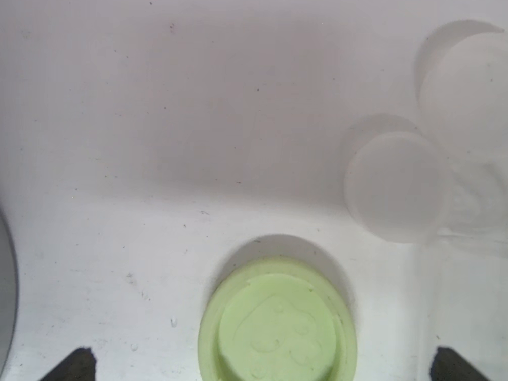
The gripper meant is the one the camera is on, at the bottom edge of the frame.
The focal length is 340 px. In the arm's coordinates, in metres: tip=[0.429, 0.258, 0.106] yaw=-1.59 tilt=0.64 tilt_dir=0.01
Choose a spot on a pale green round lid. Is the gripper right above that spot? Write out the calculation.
Pale green round lid: at (277, 340)
Going straight down, the gripper lands at: (266, 304)
Offset right in the image ≈ 0.006 m
Offset up in the image ≈ -0.017 m
Image right, in the arm's axes = (cos(yaw), sin(yaw)) = (cos(-1.59), sin(-1.59)) = (-0.019, -1.000)
Image up, in the arm's axes = (-sin(yaw), cos(yaw)) = (1.000, -0.019)
Move = offset right * image right + offset up * image up = 0.006 * (-0.019, -1.000) + (-0.017) * (1.000, -0.019) = (-0.017, -0.006) m
Goal = tip + move = (0.429, 0.258) + (-0.017, -0.006) = (0.412, 0.252) m
Length of the move = sqrt((-0.017)^2 + (-0.006)^2) = 0.018 m
Lined up (within 0.02 m)? 0.018 < 0.02, so yes
